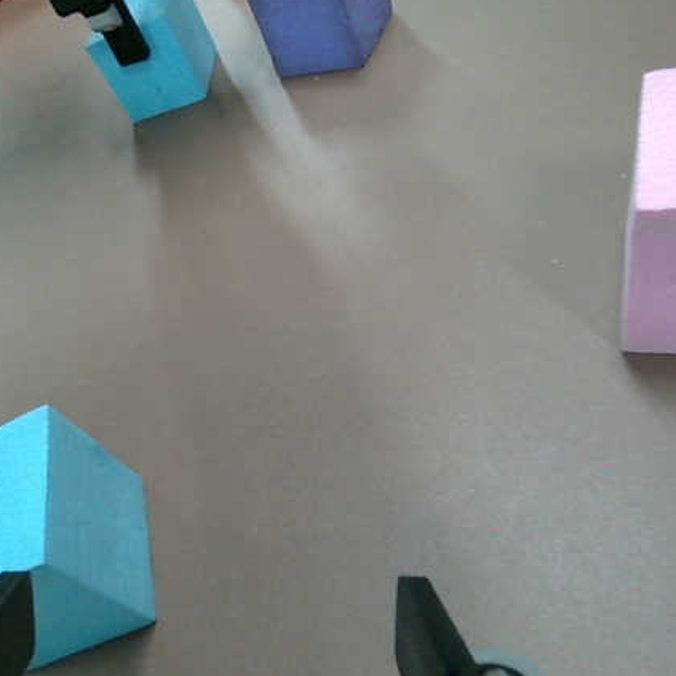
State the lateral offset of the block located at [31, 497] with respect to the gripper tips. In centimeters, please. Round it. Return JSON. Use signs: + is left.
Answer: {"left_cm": 6}
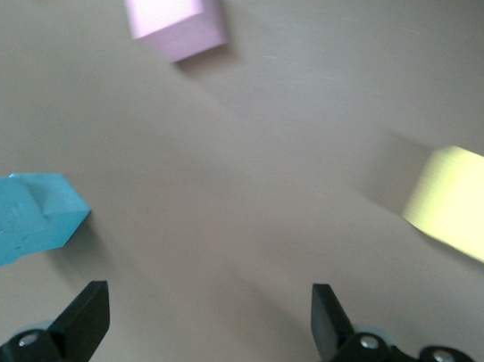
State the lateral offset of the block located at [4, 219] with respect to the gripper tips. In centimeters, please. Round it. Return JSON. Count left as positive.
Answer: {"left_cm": 18}
